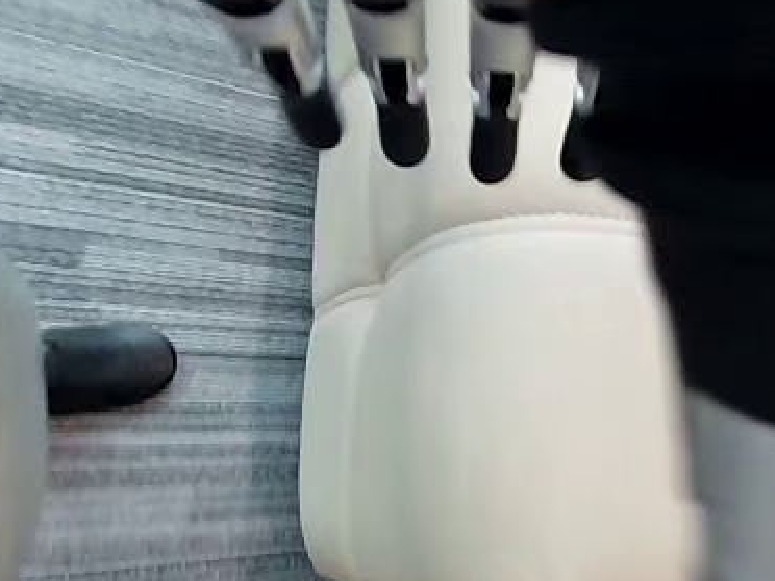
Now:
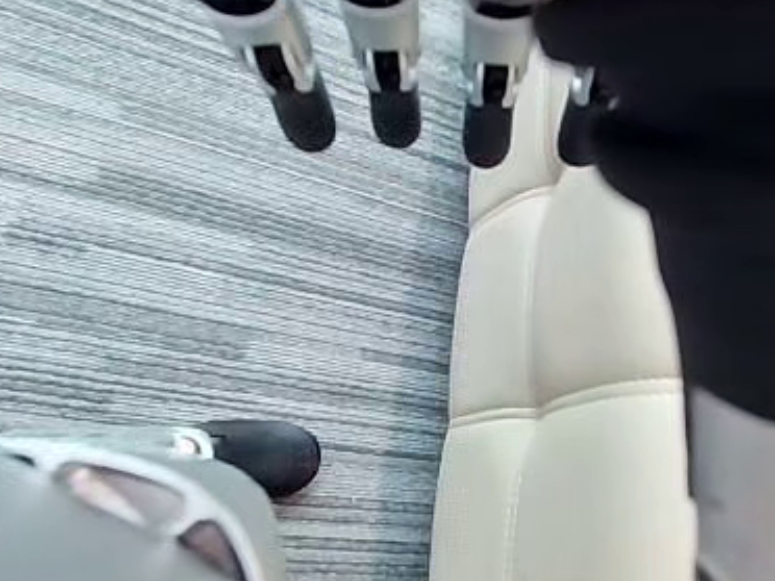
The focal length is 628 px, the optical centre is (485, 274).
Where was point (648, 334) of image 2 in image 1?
[463, 177]
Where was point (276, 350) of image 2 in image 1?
[118, 255]
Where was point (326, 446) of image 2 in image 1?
[186, 352]
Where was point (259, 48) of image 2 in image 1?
on the gripper
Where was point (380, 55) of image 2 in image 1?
on the gripper
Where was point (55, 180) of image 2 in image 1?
out of view
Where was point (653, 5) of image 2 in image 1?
on the gripper
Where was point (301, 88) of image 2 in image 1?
on the gripper
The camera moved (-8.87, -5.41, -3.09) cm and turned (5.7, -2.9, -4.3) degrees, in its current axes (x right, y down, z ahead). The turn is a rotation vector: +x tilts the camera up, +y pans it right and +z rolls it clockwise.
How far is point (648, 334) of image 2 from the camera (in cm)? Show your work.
In image 1: (463, 177)
Lens distortion: small
Without the rotation = (463, 177) rotated by (-5.7, 2.9, 4.3) degrees = (500, 240)
Disparity in x = 500 − 648 = -148 px
Pixels from centre = 500 − 485 = 15 px
Depth = (focal length × move right − pixels from centre × move ahead) / disparity = (628 × (-8.87) − 15 × (-3.09)) / (-148) = (-5570.36 − (-46.35)) / (-148) = -5524.01 / (-148) = 37.3 cm
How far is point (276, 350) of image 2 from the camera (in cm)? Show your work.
In image 1: (118, 255)
Lens distortion: small
Without the rotation = (118, 255) rotated by (-5.7, 2.9, 4.3) degrees = (160, 292)
Disparity in x = 160 − 276 = -116 px
Pixels from centre = 160 − 485 = -325 px
Depth = (focal length × move right − pixels from centre × move ahead) / disparity = (628 × (-8.87) − (-325) × (-3.09)) / (-116) = (-5570.36 − 1004.25) / (-116) = -6574.61 / (-116) = 56.7 cm
